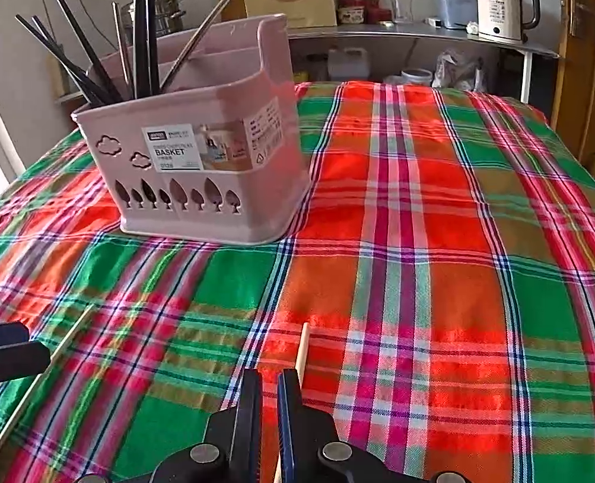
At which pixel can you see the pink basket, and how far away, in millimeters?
(203, 170), 222 millimeters

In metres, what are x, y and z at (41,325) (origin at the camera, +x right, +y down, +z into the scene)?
(-0.182, 0.055, 0.209)

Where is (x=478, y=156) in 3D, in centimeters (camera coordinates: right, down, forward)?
(17.4, -8.6, 31.5)

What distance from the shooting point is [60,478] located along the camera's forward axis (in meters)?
0.12

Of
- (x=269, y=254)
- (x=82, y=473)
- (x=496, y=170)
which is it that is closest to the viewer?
(x=82, y=473)

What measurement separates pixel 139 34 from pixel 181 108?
2.13 inches

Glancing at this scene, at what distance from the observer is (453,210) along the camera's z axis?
9.85 inches

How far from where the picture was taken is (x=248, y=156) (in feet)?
0.69

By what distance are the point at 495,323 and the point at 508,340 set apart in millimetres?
12

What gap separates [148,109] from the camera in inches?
7.88

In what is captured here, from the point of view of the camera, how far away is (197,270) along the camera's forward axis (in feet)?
0.75

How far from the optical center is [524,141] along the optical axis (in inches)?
13.49

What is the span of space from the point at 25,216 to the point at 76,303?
0.689 feet

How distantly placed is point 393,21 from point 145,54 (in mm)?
1341

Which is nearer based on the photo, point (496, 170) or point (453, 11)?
point (496, 170)

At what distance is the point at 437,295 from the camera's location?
19.1 cm

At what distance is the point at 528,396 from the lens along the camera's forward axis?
0.14m

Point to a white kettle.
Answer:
[500,7]

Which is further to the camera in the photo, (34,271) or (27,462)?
(34,271)
